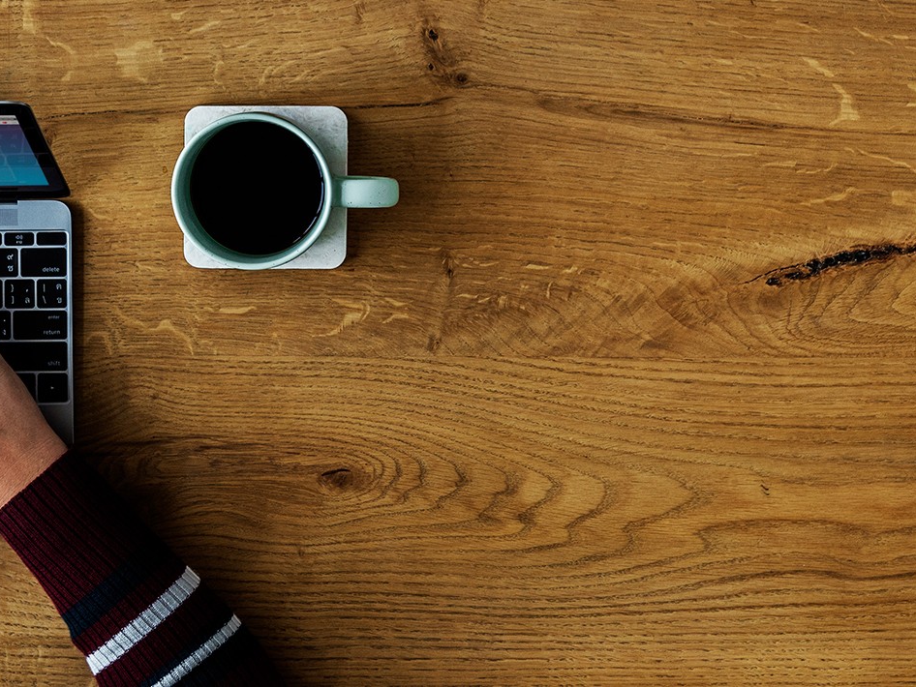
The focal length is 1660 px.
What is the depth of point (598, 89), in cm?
103.6
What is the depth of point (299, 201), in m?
0.981
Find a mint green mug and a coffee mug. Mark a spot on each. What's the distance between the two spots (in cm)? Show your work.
Mint green mug: pixel (319, 179), depth ≈ 97.7 cm
Coffee mug: pixel (262, 190), depth ≈ 97.9 cm
Offset in the image plane ≈ 3.4 cm
Depth offset = 97.9 − 97.7 = 0.2 cm
Straight-line distance = √(offset in the image plane² + depth offset²) = √(3.4² + 0.2²) = 3.4 cm
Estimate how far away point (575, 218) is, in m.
1.032
